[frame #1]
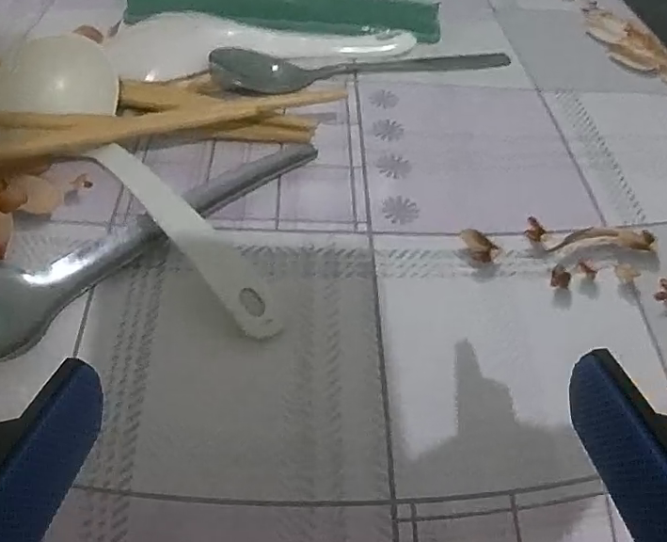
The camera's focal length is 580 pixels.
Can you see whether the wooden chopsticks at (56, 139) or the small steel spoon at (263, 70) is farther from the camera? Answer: the small steel spoon
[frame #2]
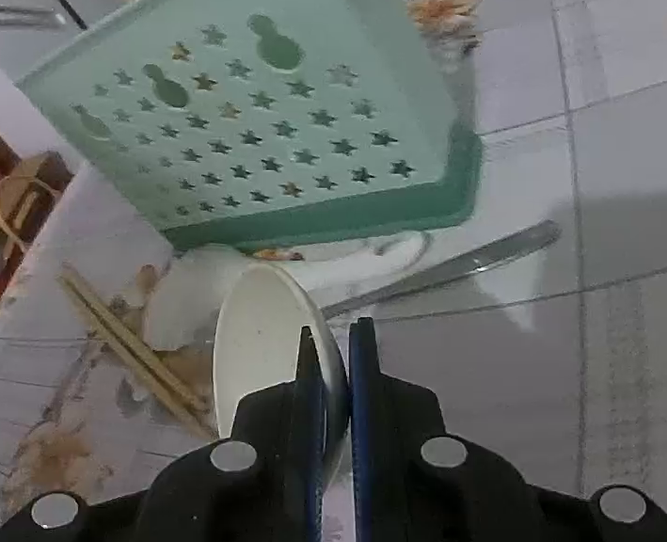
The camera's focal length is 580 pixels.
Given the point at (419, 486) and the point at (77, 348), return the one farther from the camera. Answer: the point at (77, 348)
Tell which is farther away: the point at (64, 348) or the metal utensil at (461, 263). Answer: the point at (64, 348)
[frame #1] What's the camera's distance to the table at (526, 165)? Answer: 24.0 cm
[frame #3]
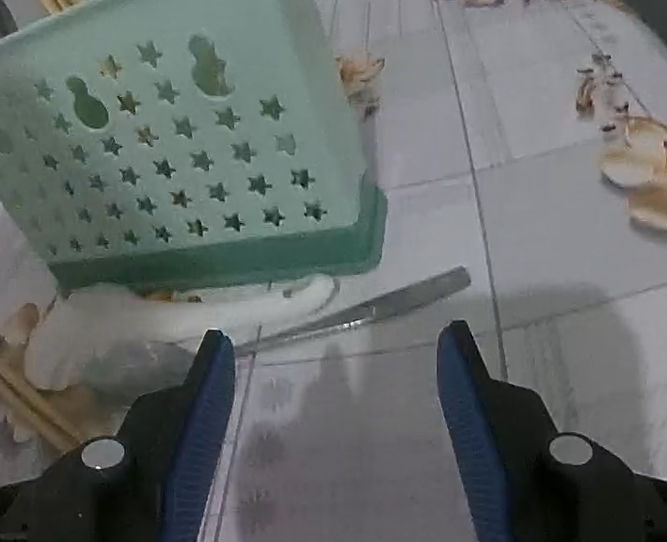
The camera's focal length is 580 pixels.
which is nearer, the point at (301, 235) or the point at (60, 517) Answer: the point at (60, 517)
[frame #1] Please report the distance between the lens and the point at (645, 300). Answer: 19.4 cm
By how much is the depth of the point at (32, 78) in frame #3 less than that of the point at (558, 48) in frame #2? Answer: 7.4 cm
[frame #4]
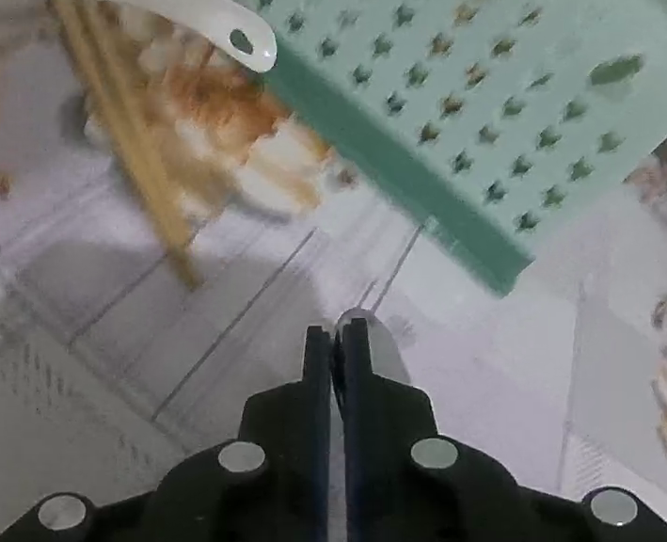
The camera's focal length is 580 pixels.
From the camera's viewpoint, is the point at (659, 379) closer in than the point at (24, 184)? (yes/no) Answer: no
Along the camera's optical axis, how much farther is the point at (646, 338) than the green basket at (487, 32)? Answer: 10.0 cm
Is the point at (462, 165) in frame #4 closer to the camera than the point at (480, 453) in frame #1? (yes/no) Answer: no
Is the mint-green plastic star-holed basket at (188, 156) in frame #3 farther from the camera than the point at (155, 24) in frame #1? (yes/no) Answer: no
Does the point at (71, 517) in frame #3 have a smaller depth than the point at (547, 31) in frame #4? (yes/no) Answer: yes
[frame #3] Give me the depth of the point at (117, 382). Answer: 24.0 cm
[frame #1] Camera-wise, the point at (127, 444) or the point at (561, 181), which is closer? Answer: the point at (127, 444)
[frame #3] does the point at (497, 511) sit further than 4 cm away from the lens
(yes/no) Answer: yes
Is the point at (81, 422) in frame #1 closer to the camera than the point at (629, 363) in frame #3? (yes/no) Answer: yes
